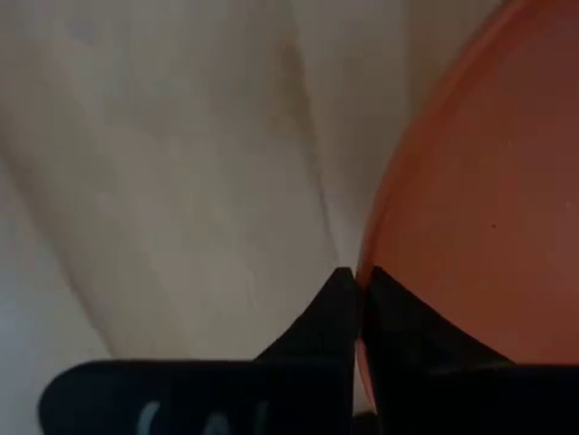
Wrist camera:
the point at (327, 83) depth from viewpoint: 17.4 centimeters
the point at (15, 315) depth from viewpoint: 21.5 centimeters
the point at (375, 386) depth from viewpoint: 8.4 centimeters
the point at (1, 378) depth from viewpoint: 23.1 centimeters
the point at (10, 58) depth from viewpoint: 16.7 centimeters
